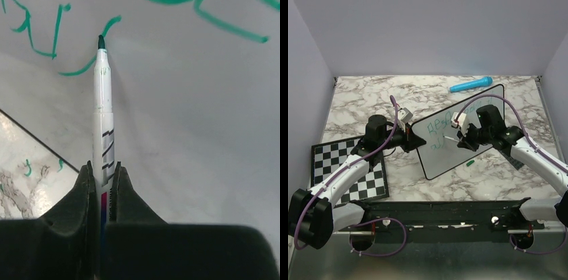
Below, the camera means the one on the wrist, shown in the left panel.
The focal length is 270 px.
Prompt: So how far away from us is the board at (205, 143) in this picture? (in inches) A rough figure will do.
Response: 6 inches.

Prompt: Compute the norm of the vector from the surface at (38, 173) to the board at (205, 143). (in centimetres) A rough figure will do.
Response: 20 centimetres.

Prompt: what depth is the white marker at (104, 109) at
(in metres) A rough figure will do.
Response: 0.12 metres.

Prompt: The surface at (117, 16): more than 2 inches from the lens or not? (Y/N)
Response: Y.

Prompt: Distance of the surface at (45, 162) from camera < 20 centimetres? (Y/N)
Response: N.

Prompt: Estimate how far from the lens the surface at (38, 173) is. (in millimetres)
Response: 283 millimetres.

